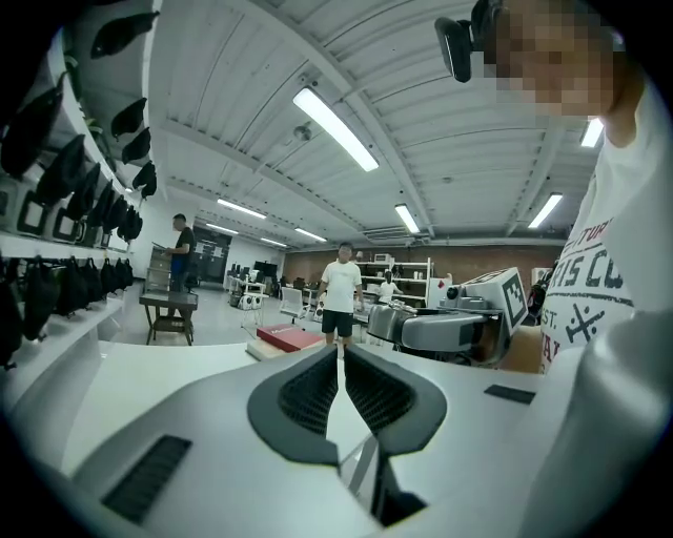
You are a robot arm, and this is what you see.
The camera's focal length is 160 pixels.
(1) I wonder if the spot at (308, 125) is further away from the camera than the spot at (433, 297). Return JSON.
Solution: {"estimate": false}
(2) If I'm looking through this camera, how far away is the spot at (472, 225)? (Unit: m) Return JSON.
Solution: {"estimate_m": 3.06}
(3) Relative to the spot at (466, 205), how far back does the spot at (268, 214) sit? (Unit: m) Return JSON.
Solution: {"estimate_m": 1.92}
(4) Depth to the spot at (465, 220), please. (Unit: m) Return JSON.
Solution: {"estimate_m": 3.01}
(5) Checking: how far is the spot at (415, 210) from my camera right now? (Unit: m) Return JSON.
Solution: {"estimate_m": 3.14}
